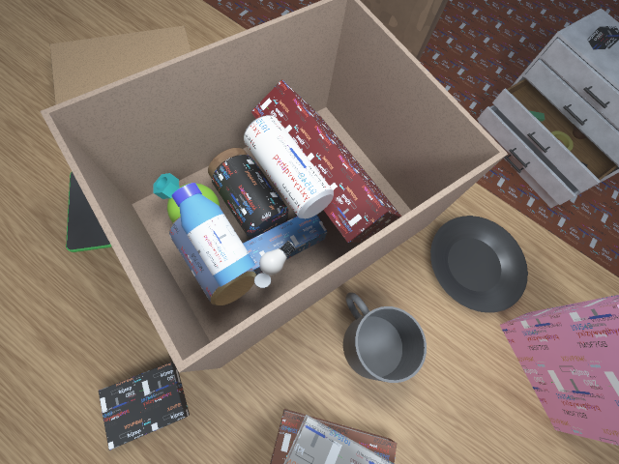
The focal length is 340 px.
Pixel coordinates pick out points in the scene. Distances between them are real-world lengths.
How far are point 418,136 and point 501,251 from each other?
0.256 metres

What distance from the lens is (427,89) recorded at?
426 mm

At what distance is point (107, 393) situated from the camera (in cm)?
43.5

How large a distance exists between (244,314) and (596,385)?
1.480ft

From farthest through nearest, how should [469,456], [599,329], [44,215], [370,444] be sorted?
[44,215]
[469,456]
[370,444]
[599,329]

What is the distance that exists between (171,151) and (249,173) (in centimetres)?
11.8

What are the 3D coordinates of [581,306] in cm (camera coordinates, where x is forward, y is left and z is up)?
(42.0, -33.3, -9.2)

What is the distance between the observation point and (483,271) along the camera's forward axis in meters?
0.566

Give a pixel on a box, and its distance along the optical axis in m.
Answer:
[142, 404], 0.434 m

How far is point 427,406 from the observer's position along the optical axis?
1.604ft

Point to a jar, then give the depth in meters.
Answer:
(247, 191), 0.497 meters

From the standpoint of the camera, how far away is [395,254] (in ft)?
1.858

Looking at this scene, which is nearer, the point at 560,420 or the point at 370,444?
the point at 370,444

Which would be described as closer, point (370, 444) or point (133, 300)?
point (370, 444)

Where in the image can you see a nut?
(168, 188)

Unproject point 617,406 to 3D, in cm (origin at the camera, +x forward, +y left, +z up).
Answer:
(38.8, -34.8, -19.7)

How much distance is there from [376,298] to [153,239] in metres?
0.361

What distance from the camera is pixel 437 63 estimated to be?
6.256ft

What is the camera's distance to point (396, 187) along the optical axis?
59.7cm

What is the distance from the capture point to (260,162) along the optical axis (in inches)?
16.93

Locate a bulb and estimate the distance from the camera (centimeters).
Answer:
(276,259), 43.5 centimeters
